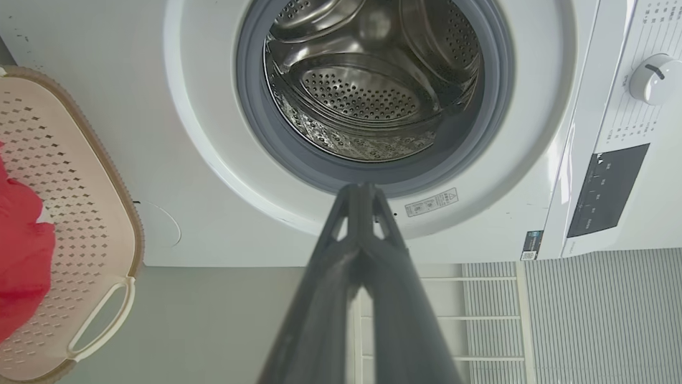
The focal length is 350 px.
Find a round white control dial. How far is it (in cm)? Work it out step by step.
Pixel: (653, 78)
Edges: (644, 102), (665, 54)
Size in pixels = sqrt((665 - 644)^2 + (102 - 54)^2) = 52 px
Real size ≈ 5.6 cm
Depth = focal length * real size / size in pixels = 350 * 5.6 / 52 = 37.7 cm
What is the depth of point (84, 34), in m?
0.414
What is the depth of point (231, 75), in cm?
45.0
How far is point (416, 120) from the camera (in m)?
0.502
